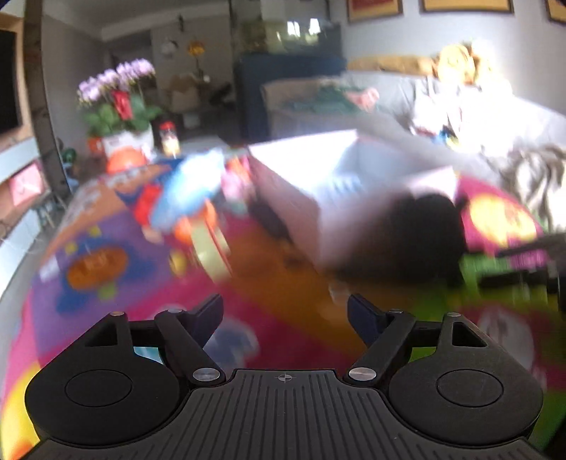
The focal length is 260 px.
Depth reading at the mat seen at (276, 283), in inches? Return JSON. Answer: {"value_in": 9.4}
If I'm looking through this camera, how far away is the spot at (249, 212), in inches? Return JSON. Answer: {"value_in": 13.4}
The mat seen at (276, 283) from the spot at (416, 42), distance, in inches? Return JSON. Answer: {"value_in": 77.1}
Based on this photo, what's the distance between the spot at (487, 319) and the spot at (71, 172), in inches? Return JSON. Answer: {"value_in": 132.0}
